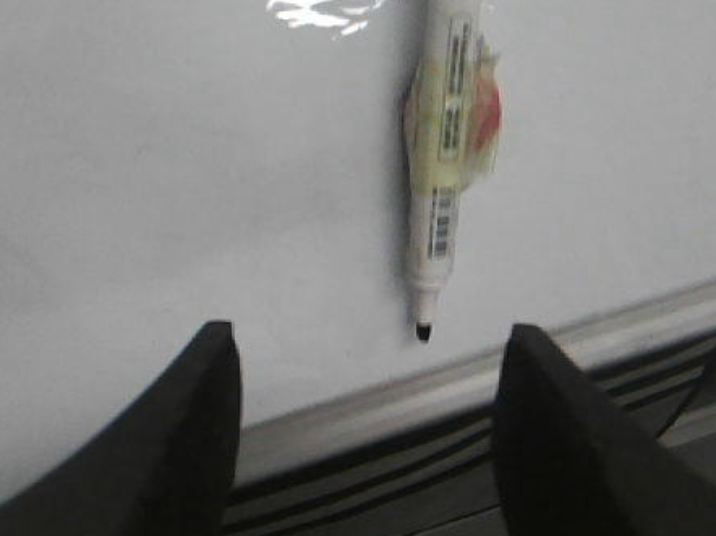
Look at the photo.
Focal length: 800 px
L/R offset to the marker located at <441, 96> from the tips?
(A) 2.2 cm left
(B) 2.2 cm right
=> B
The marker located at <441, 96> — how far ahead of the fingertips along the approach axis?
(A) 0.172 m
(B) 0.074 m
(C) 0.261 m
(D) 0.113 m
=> D
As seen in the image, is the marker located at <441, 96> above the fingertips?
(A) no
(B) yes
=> B
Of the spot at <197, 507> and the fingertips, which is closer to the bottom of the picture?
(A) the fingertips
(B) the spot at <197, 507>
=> B
